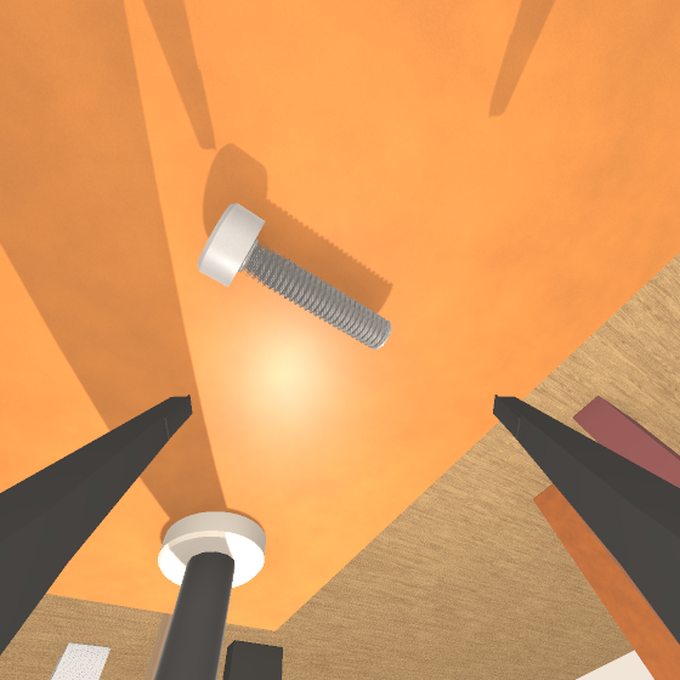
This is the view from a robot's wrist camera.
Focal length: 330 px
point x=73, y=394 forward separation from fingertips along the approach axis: 9.1 centimetres
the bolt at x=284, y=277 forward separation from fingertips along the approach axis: 6.1 centimetres
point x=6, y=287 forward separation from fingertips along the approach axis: 7.3 centimetres
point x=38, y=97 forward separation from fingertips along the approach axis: 5.8 centimetres
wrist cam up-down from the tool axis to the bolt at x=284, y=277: 4.0 centimetres up
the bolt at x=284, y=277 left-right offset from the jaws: 2.9 centimetres to the left
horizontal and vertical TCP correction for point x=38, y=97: 13.3 centimetres to the left, then 11.8 centimetres up
